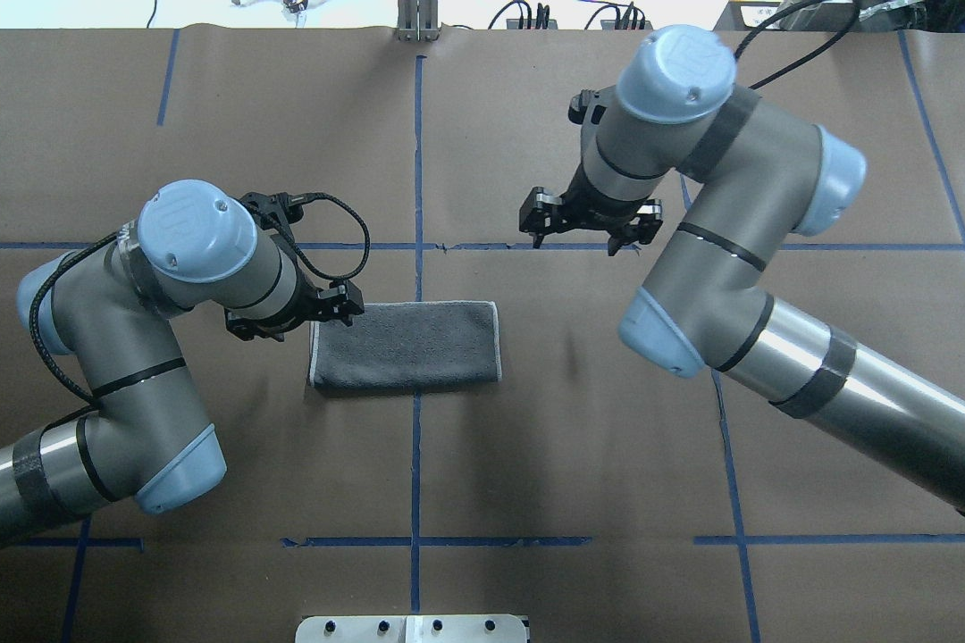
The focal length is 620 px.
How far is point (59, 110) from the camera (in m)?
0.976
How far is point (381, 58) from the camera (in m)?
1.020
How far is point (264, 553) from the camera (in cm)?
75.2
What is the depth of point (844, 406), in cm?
47.1
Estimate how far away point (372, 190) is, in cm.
93.3
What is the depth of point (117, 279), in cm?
48.2
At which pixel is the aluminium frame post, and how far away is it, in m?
(417, 20), 0.991 m
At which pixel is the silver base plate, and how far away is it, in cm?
(314, 628), 70.9 cm
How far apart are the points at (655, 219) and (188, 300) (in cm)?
47.1
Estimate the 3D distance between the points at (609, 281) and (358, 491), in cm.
44.9
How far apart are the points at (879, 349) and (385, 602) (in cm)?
73.3
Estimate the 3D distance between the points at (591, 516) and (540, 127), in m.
0.581
